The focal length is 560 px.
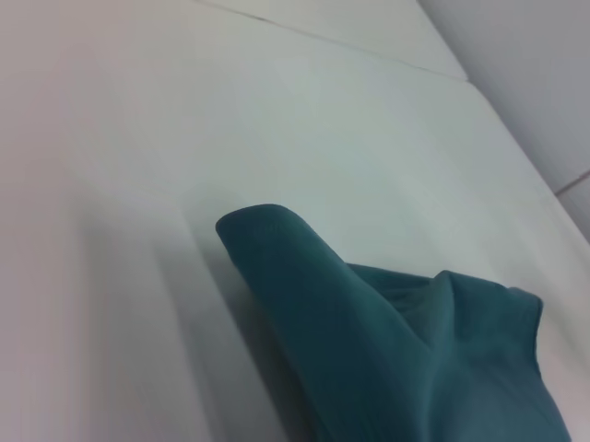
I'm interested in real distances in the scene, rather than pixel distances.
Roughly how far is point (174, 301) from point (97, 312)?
0.121 ft

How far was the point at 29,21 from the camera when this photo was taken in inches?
11.35

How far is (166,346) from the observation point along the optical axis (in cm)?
23.3

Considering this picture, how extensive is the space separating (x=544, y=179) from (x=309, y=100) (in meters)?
0.508

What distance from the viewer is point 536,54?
80.8cm

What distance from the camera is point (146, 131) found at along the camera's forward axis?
11.82 inches

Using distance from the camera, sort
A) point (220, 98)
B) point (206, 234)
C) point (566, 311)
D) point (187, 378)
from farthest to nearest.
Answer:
point (566, 311)
point (220, 98)
point (206, 234)
point (187, 378)

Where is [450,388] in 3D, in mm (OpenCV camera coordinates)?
(95, 97, 334)

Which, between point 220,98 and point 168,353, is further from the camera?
point 220,98

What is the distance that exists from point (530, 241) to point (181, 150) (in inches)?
17.46

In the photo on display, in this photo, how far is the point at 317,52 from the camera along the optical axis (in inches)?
20.23

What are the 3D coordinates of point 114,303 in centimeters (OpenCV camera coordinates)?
(-7.1, 3.2, 22.9)

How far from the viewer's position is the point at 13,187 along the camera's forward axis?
0.229 m

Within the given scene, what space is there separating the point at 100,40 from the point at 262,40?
165 mm

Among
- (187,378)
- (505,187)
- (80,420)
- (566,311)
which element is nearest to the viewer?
(80,420)

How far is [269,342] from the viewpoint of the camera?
27.3cm

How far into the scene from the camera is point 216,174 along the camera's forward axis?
1.044 feet

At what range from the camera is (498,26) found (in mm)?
837

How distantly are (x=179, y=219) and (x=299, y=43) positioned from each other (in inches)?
10.89

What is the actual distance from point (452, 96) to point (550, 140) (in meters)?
0.188

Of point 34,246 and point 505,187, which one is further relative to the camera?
point 505,187

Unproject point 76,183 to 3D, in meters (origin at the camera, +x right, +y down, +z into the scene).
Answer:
(-0.094, -0.018, 0.250)

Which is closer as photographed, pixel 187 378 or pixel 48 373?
pixel 48 373
